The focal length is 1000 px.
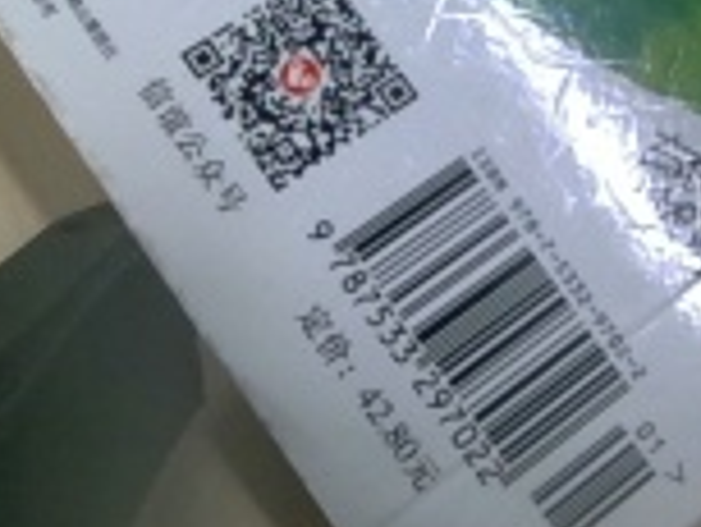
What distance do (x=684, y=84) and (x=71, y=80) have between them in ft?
0.173

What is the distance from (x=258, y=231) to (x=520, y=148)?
0.075 ft

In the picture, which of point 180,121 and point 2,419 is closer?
point 2,419

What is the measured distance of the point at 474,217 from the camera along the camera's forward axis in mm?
84

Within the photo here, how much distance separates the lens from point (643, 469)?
8.1cm

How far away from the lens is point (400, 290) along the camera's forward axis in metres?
0.084

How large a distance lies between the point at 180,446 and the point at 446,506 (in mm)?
36

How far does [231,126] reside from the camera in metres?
0.086

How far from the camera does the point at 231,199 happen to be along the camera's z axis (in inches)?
3.32

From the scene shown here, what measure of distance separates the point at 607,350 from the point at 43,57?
53 mm

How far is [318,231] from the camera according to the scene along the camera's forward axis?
0.085 m

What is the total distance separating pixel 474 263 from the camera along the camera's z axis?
0.083 m

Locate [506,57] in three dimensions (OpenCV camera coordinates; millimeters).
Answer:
(14, -18, 85)

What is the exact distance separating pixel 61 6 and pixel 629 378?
0.188 ft

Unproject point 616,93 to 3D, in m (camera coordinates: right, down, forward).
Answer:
(0.023, -0.015, 0.084)

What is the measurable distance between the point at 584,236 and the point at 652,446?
0.060ft

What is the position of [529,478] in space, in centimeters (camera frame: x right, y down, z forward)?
(1.5, 1.7, 8.1)

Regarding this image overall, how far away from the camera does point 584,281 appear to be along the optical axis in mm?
83

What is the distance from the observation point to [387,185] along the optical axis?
0.278ft
